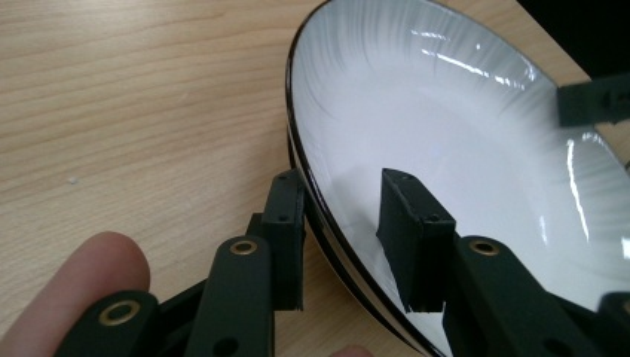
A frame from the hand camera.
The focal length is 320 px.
Operator: Work out whether the surface at (323, 21) or the bowl at (447, 134) is the more distant one.
Robot: The bowl at (447, 134).
Operator: How far from the camera would you say the surface at (453, 317) is? Give it in mm.
Robot: Around 69 mm.
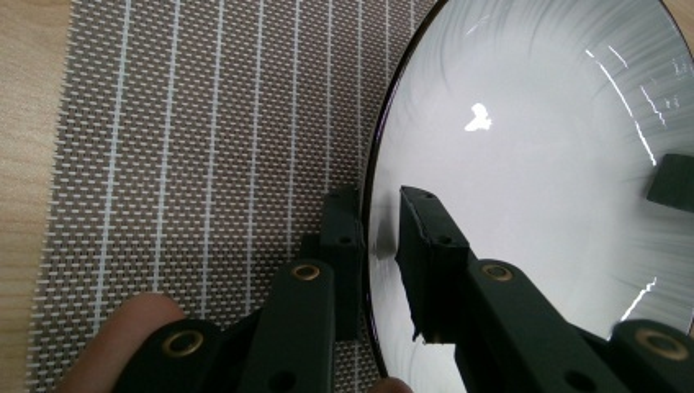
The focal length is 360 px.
Operator: Work out whether the surface at (465, 22) or the plate at (531, 164) is the more distant one.
Robot: The plate at (531, 164).
Operator: How far from the camera would you say the surface at (459, 190) is? Give it in mm.
Robot: Around 129 mm.
